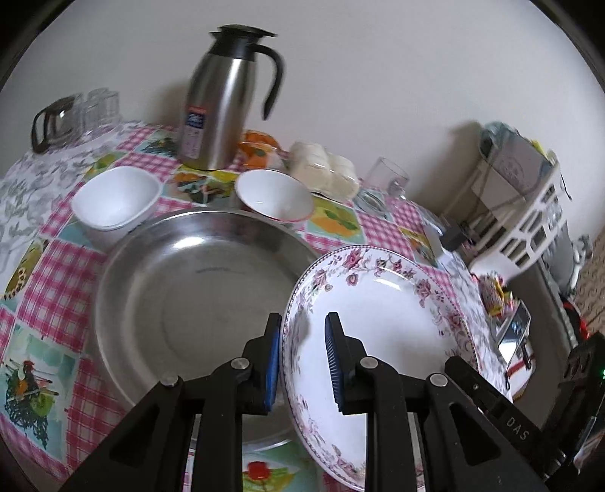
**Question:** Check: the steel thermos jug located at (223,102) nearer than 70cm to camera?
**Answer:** Yes.

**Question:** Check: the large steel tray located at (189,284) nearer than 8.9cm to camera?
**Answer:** No.

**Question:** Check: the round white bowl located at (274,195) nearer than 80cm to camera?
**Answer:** Yes.

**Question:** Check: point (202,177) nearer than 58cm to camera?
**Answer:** Yes.

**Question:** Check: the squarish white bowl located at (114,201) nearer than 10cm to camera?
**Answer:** No.

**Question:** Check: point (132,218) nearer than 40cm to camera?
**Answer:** Yes.

